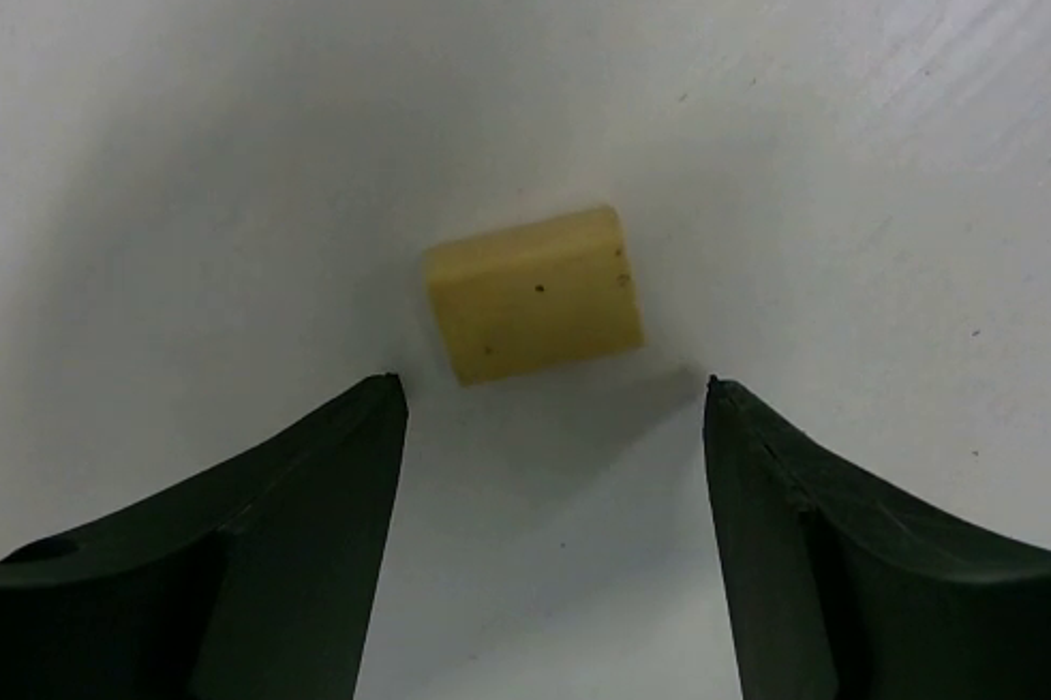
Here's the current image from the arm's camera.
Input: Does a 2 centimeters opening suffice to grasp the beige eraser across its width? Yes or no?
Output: No
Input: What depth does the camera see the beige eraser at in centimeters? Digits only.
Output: 13.3
